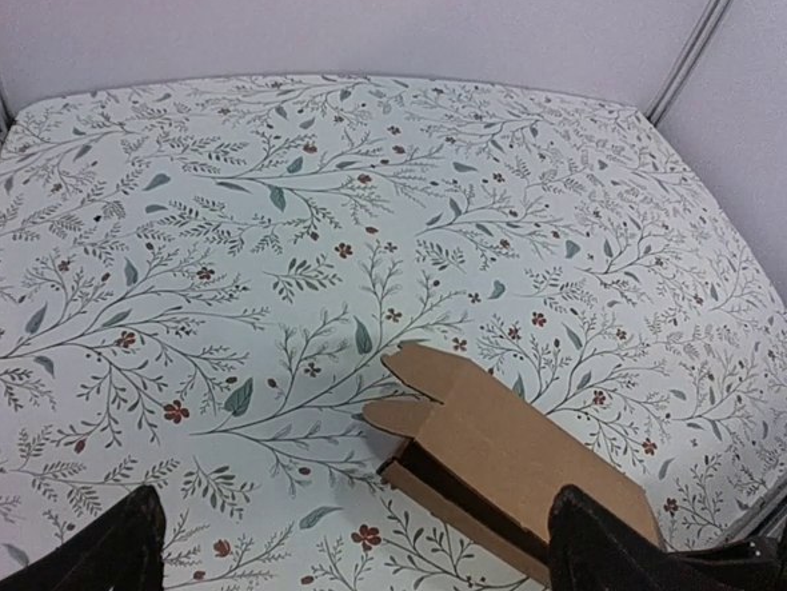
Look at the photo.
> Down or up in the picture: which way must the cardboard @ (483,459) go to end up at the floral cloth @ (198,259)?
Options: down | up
up
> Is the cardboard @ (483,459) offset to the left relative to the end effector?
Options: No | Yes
No
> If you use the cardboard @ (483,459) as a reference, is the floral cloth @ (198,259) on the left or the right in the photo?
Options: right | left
left
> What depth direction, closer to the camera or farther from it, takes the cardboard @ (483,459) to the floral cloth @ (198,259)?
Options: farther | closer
farther
